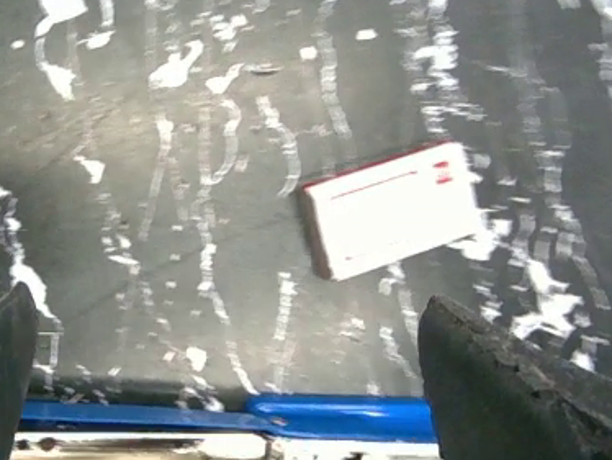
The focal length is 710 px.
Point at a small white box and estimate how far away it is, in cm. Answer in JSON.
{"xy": [387, 210], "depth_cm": 28.2}
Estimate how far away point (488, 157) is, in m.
0.308
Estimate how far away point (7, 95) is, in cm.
25.1
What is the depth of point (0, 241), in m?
0.253
